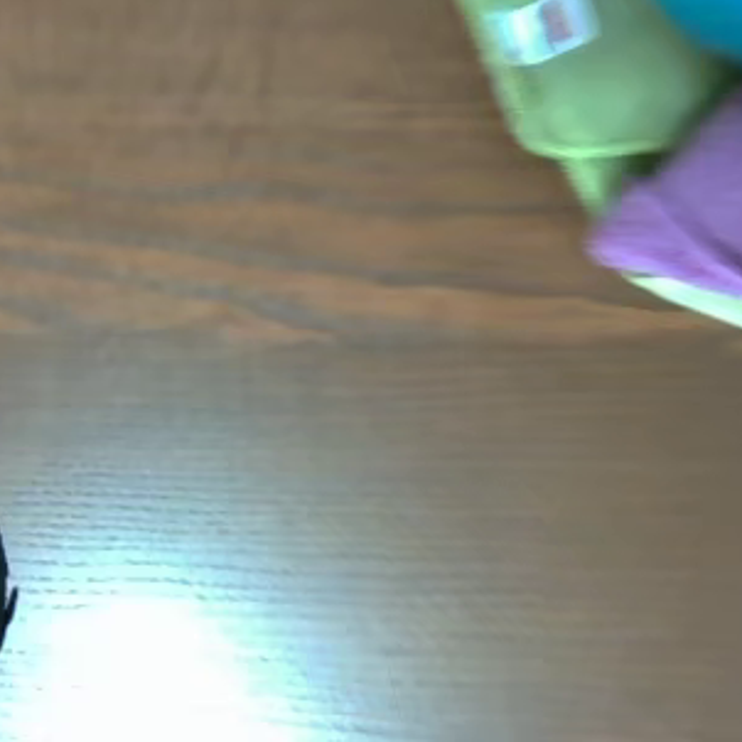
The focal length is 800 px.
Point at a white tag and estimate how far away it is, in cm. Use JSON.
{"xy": [546, 28], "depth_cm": 27.1}
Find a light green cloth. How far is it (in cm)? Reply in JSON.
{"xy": [600, 104], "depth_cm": 27.2}
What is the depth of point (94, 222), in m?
0.295
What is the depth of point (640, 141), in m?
0.273
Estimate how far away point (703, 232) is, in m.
0.253
